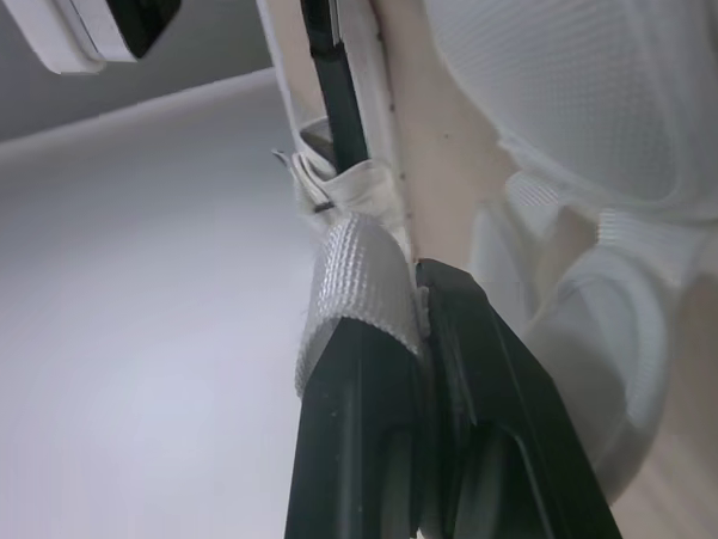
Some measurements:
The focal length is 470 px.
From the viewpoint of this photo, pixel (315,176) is 38 centimetres away.
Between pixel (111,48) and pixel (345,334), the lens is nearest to pixel (345,334).
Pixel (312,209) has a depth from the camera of 39 centimetres.
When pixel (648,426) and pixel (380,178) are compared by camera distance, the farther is pixel (380,178).
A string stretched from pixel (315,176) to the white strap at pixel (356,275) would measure 31 centimetres.
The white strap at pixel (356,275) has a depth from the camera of 7 centimetres.
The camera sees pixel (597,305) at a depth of 8 centimetres.
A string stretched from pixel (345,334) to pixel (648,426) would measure 5 centimetres.
